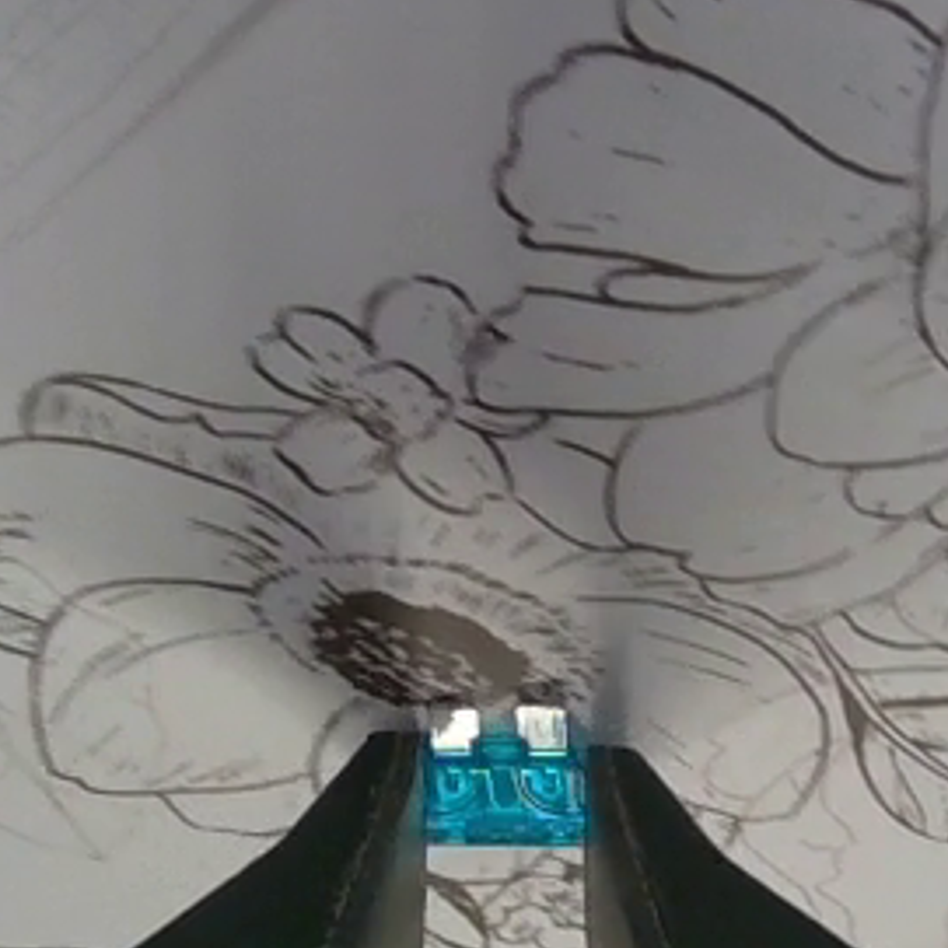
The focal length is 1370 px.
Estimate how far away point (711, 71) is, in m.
0.101
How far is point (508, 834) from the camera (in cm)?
15.3
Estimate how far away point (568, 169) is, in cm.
10.6
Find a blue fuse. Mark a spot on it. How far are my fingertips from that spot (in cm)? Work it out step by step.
Where the fingertips would meet: pixel (465, 768), depth ≈ 15.0 cm
Blue fuse: pixel (501, 788), depth ≈ 15.1 cm
Forward = object depth − fingertip depth = 15.1 − 15.0 = 0.1 cm
Right of the fingertips ≈ 0.4 cm
Down from the fingertips ≈ 0.2 cm
Total distance = √(forward² + right² + down²) = √(0.1² + 0.4² + 0.2²) = 0.5 cm
